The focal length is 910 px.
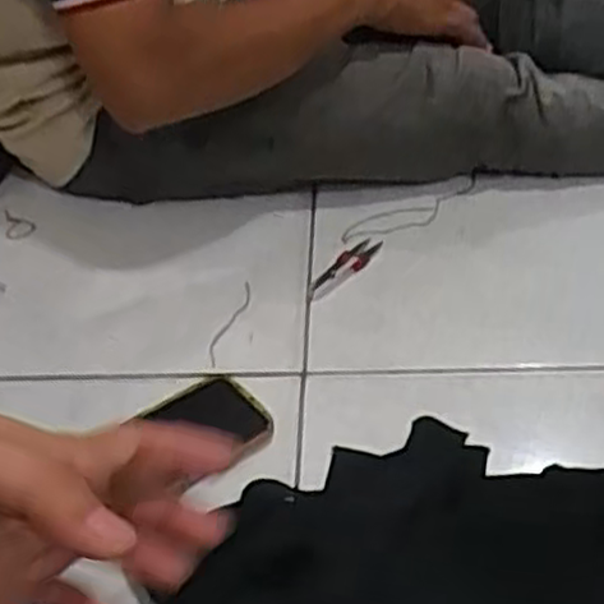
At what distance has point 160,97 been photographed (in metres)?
0.78

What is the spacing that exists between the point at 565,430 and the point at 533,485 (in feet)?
0.20

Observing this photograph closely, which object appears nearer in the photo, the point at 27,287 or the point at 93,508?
the point at 93,508

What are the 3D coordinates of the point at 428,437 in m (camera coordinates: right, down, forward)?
(0.096, 0.103, 0.674)

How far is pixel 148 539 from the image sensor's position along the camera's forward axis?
0.35 meters

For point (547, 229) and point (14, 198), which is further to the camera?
point (14, 198)

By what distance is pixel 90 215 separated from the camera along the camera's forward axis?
95.2 cm

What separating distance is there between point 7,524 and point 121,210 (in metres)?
0.69

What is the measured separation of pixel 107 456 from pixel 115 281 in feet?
1.84

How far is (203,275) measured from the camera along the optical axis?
34.07 inches

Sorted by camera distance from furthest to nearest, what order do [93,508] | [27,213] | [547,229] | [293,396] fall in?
[27,213] > [547,229] > [293,396] > [93,508]

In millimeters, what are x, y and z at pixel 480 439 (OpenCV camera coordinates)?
(134, 104, 667)

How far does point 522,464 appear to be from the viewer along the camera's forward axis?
640 millimetres

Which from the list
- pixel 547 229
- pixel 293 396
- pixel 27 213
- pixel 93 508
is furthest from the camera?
pixel 27 213

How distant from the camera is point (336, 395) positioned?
717 millimetres

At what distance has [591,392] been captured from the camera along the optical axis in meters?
0.69

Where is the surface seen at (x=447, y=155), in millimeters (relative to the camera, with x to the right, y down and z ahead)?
(145, -144, 911)

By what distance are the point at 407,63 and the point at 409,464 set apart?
0.41 m

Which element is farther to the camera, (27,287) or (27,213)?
(27,213)

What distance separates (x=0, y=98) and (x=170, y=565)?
0.68 metres

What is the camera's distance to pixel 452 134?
88.6 centimetres

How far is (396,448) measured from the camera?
0.67m

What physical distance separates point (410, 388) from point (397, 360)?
0.04m
